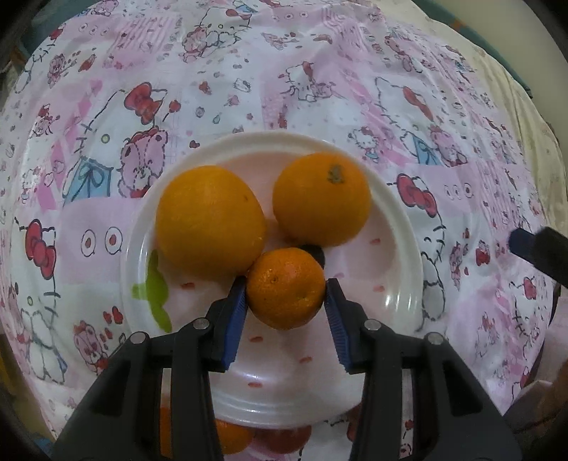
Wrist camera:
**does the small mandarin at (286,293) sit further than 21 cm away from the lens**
no

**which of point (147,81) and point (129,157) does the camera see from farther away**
Point (147,81), it's more distant.

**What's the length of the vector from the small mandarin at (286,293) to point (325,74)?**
About 23.4 cm.

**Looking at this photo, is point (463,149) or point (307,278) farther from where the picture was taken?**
It's point (463,149).

